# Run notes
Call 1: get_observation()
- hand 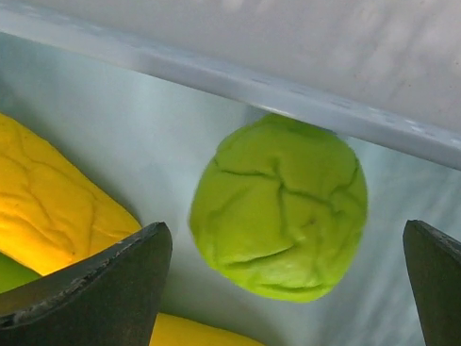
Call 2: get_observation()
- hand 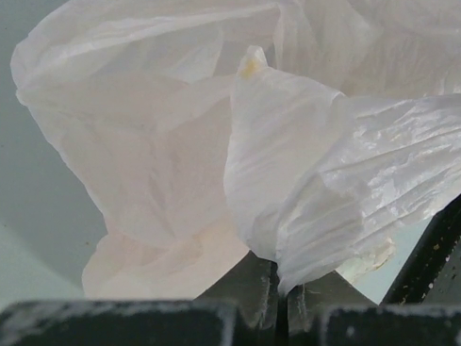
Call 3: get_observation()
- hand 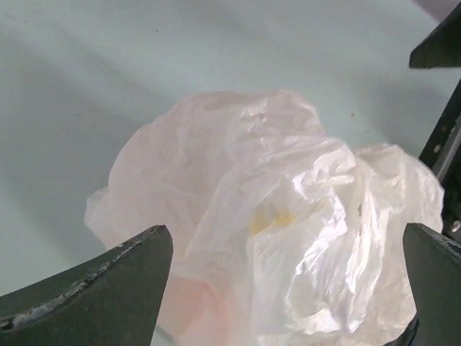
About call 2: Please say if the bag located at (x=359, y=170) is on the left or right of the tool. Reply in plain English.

Pretty sure it's right.

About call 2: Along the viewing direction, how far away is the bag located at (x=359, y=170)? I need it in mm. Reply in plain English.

88 millimetres from the camera.

